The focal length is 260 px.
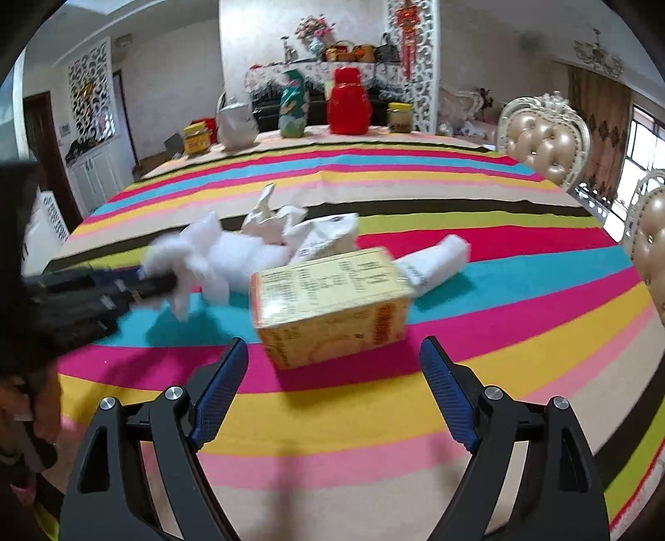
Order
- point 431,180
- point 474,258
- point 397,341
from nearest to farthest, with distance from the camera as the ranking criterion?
point 397,341 < point 474,258 < point 431,180

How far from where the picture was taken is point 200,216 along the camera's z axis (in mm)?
350

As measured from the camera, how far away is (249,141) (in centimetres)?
66.7

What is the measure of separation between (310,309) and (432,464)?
120mm

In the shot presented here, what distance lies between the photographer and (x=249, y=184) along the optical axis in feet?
1.41

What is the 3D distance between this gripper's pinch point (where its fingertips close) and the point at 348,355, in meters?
0.05

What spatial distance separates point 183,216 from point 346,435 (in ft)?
1.27

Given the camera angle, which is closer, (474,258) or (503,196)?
(474,258)

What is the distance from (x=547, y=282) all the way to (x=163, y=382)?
38.8cm

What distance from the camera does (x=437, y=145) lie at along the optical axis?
0.65 m

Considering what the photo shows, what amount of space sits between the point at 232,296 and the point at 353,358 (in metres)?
0.12

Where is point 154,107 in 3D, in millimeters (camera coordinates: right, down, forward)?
(-2632, -2422, 2414)

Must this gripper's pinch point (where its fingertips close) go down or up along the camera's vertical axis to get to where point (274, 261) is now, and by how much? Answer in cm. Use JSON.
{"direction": "up", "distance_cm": 4.8}

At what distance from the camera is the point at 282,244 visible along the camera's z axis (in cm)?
25.1

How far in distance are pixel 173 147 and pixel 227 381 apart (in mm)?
4203

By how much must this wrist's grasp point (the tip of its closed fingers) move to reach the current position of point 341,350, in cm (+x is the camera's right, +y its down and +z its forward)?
(0.3, 1.5, 4.0)

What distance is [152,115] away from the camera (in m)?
2.48

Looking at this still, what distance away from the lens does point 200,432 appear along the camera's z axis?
0.06 meters

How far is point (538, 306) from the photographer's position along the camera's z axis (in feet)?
0.64

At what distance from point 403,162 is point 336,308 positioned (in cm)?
46.8

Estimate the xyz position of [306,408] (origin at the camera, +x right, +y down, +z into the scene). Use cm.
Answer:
(-1.8, 8.5, 14.5)

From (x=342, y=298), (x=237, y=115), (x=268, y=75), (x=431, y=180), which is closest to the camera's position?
(x=342, y=298)

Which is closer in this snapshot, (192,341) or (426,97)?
(192,341)

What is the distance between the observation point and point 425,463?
113 millimetres

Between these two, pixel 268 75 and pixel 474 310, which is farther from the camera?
pixel 268 75

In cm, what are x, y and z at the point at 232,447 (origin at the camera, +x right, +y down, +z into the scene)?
(-6.4, 10.6, 12.2)

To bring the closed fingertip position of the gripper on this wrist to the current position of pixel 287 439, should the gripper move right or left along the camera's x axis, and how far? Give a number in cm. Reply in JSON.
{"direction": "left", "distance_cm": 3.0}
